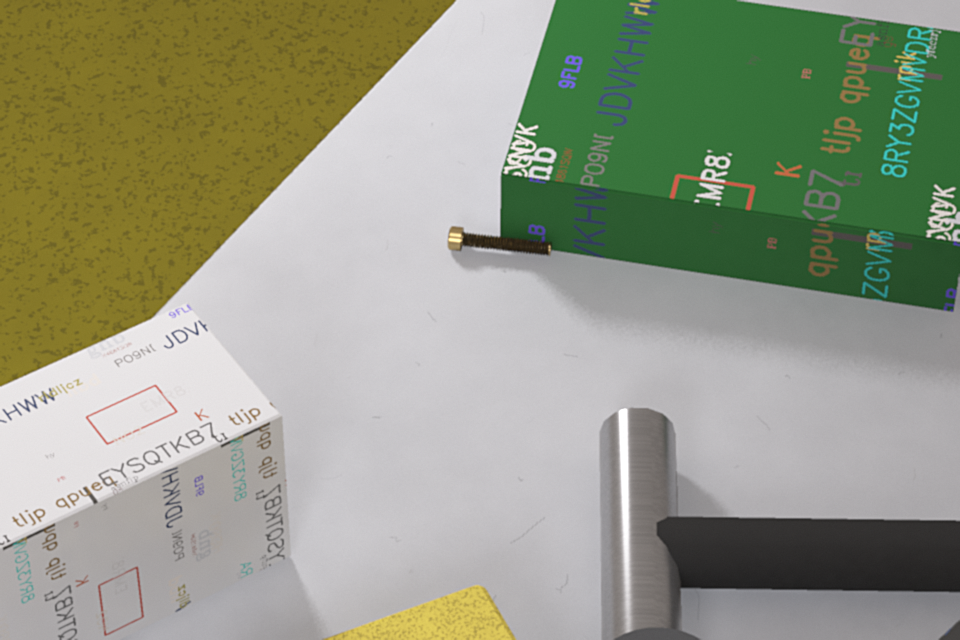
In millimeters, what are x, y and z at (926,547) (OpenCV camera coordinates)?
(151, 77, 1092)

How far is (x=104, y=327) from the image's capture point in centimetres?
235.2

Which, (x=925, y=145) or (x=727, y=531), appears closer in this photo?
(x=727, y=531)

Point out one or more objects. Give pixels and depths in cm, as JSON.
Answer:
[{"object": "bolt", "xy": [495, 243], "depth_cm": 122.1}]

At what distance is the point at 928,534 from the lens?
1.094m

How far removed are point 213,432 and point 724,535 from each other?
0.177 m

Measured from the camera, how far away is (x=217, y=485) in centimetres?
107.2

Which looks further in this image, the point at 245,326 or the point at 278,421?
the point at 245,326

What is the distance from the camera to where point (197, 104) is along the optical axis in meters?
2.523

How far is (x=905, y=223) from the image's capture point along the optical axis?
1.186 meters

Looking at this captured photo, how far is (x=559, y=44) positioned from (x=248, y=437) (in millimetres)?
263

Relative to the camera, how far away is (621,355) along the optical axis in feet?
3.897

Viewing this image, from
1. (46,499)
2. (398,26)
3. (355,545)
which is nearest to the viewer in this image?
(46,499)

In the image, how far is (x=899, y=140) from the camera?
1217mm

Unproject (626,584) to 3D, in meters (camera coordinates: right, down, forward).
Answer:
(0.049, 0.088, 1.079)

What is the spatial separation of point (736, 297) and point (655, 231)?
3.9cm

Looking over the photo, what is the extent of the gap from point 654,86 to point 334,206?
0.431 feet

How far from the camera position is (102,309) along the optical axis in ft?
7.760
